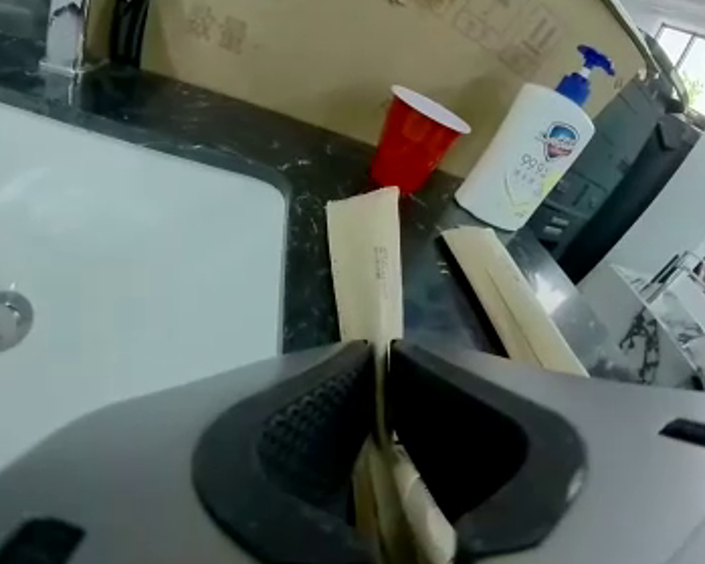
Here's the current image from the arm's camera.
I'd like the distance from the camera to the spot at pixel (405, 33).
20.4cm
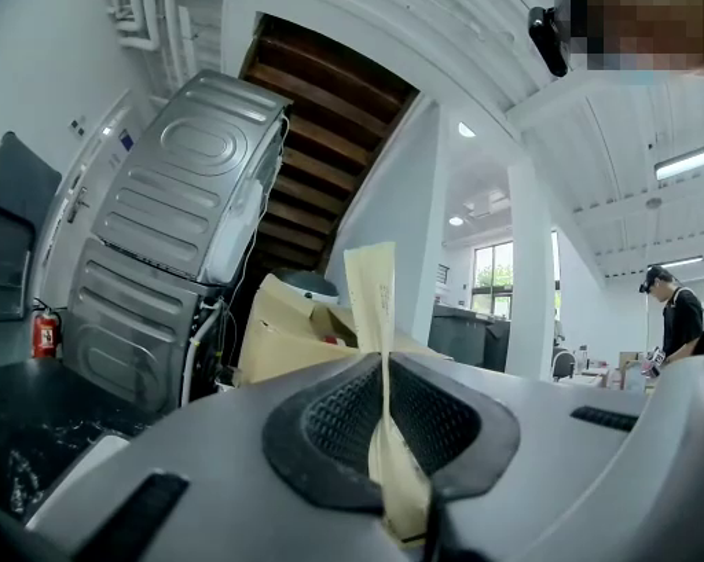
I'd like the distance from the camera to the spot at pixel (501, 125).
99.9cm
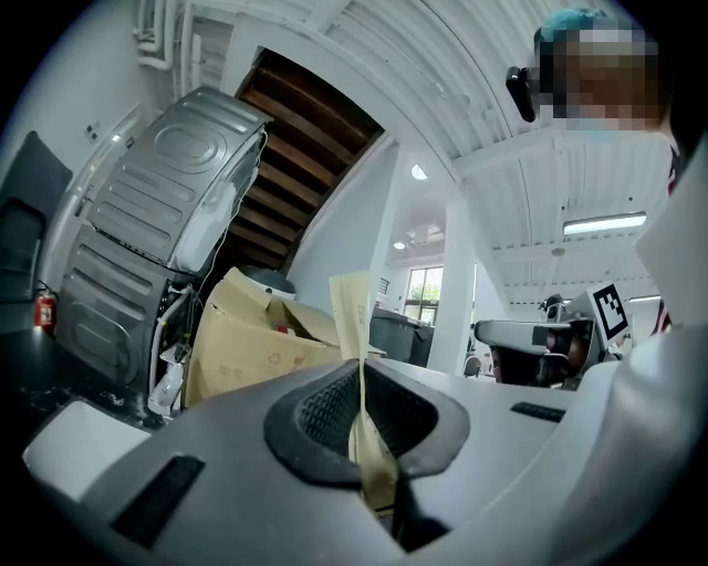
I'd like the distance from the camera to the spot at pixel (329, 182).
149.8cm
